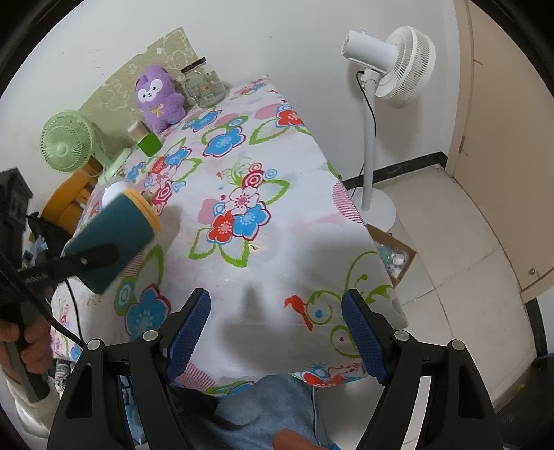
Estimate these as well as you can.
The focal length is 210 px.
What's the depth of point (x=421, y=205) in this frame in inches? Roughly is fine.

36 in

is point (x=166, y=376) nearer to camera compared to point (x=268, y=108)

yes

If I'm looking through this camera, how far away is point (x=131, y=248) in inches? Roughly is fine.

7 in

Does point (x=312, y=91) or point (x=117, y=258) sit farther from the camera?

point (x=312, y=91)

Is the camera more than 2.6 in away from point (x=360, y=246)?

yes

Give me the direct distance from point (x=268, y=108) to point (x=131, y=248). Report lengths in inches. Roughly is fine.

13 in

